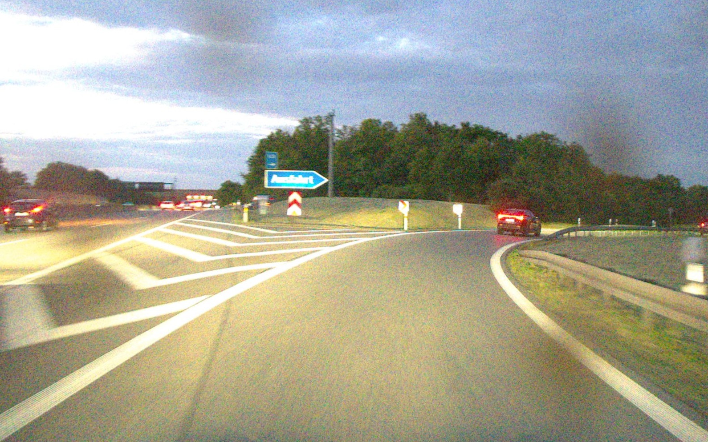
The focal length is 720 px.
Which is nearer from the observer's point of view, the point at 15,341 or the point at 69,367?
the point at 69,367

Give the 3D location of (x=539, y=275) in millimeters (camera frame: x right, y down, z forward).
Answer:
(4349, 1222, 16715)

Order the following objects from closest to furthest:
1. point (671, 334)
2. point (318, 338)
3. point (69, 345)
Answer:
point (69, 345)
point (318, 338)
point (671, 334)

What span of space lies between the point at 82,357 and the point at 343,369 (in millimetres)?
2460

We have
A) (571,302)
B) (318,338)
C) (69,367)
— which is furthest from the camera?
(571,302)

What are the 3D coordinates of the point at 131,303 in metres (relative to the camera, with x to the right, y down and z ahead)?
(-3.10, 1.10, 10.15)

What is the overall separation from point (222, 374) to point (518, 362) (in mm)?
2949

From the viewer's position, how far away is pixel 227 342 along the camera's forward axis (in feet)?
25.0

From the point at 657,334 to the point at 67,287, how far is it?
9151 mm

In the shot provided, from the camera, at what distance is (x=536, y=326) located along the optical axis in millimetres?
9358

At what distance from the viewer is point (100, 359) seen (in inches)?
267

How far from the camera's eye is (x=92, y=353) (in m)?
6.97

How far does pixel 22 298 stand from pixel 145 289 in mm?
1794

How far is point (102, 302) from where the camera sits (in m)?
10.3

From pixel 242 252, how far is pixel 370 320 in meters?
10.2

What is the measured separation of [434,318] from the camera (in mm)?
9672

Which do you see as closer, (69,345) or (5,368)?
(5,368)

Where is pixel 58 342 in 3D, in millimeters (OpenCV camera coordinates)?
(-3068, 1204, 7594)

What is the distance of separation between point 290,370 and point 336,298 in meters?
4.70

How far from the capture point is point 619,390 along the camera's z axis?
618 centimetres

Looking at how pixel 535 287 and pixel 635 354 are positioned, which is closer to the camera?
pixel 635 354

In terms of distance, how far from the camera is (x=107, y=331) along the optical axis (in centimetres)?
815

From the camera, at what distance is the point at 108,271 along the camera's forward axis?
575 inches
